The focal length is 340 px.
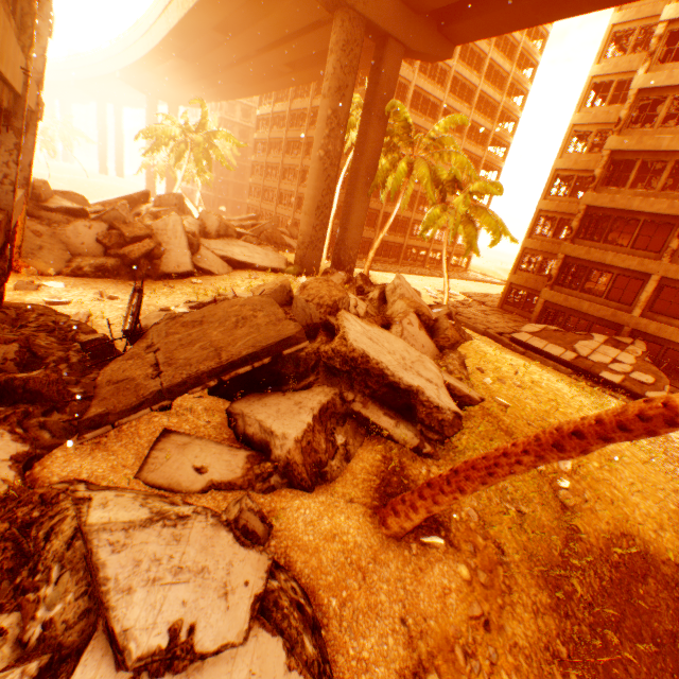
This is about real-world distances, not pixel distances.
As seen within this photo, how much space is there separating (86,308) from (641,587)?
15872 millimetres

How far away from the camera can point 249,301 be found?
750cm

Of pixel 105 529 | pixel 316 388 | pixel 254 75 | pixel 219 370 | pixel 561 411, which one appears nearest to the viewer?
pixel 105 529

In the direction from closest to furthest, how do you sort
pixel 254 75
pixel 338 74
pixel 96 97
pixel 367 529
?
pixel 367 529 < pixel 338 74 < pixel 254 75 < pixel 96 97

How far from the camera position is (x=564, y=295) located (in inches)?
853

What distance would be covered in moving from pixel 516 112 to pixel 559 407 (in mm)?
48109

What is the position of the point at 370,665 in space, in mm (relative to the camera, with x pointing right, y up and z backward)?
(358, -3735, -3887)

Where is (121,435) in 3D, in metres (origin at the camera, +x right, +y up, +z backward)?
(-3.64, -1.60, -5.67)

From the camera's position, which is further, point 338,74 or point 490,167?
point 490,167

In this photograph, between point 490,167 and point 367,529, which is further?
point 490,167

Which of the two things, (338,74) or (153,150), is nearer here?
(338,74)

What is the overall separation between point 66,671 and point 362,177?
2248 centimetres

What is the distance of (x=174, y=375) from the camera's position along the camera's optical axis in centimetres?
554

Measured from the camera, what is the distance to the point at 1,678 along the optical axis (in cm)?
252

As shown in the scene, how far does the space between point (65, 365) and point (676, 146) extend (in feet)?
89.1

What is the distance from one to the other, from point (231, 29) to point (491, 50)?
92.1ft

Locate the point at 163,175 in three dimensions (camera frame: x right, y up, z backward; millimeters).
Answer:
(-23144, 21606, -44750)

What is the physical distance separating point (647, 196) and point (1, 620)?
89.0 ft

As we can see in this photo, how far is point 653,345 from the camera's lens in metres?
29.4

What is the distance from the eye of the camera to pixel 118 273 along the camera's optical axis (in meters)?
13.5

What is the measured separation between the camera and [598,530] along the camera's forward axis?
7871mm

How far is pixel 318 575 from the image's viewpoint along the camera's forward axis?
431 cm

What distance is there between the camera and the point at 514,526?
21.3ft
